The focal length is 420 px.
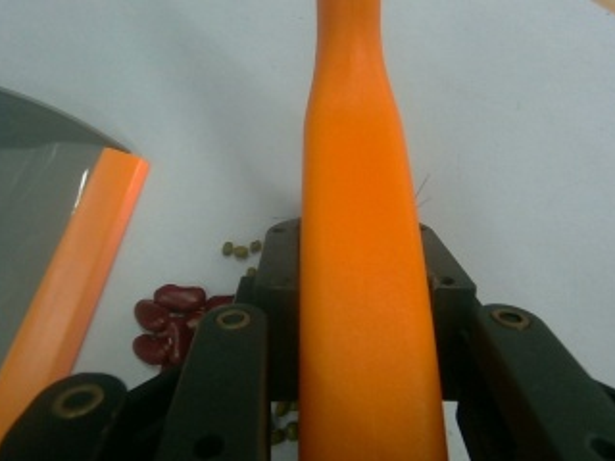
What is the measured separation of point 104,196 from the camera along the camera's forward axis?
14.8 cm

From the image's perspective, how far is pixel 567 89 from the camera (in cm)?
18.9

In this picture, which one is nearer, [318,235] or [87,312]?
[318,235]

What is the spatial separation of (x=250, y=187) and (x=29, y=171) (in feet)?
0.278

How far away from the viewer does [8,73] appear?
0.181 m

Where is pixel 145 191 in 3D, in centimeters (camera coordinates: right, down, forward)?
(-6.1, -1.5, 15.8)

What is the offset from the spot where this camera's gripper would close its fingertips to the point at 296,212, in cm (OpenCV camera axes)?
(-1.3, -1.3, 4.4)

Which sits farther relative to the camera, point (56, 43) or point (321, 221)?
point (56, 43)

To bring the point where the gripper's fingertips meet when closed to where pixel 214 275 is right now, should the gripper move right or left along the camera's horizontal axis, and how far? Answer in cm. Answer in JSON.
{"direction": "left", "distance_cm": 4.1}

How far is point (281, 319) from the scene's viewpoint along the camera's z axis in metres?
0.079

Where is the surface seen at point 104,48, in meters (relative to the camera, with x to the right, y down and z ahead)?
(-0.092, -0.082, 0.188)

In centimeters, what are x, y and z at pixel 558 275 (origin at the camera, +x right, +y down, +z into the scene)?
(9.0, 1.6, 14.9)

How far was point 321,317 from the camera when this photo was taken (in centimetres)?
7.3

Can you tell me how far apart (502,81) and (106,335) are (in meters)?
0.192

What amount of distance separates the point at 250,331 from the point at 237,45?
162mm

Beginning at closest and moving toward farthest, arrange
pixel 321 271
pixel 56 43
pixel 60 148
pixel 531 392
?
pixel 531 392 < pixel 321 271 < pixel 60 148 < pixel 56 43

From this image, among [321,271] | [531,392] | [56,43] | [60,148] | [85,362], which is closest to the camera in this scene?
[531,392]

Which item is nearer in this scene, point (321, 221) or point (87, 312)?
point (321, 221)

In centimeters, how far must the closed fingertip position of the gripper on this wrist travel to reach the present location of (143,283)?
7.2

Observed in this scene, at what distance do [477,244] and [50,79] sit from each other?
189mm

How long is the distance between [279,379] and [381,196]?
4.1cm

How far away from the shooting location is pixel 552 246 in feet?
0.506

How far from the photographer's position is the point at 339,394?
0.066 metres

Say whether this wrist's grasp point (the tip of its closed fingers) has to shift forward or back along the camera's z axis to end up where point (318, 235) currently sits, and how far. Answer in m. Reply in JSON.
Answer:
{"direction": "back", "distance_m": 0.032}

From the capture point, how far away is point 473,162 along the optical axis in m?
0.169

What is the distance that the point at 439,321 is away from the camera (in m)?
0.078

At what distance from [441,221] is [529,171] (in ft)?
0.151
